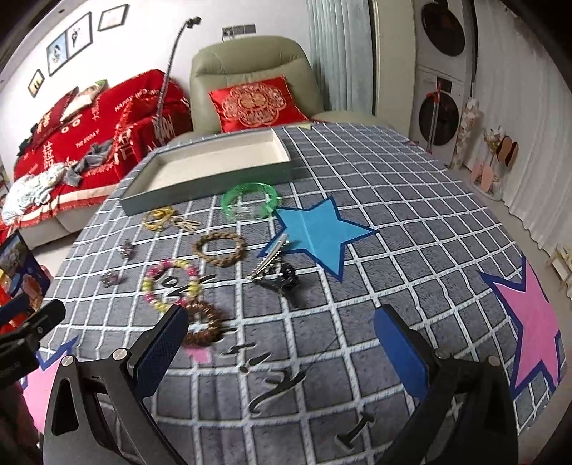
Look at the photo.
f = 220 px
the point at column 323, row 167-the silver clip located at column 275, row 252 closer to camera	the silver clip located at column 275, row 252
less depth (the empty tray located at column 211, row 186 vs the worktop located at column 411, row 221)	the worktop
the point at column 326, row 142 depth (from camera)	45.6 cm
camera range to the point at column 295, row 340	15.8 cm
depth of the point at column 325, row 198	29.0 cm
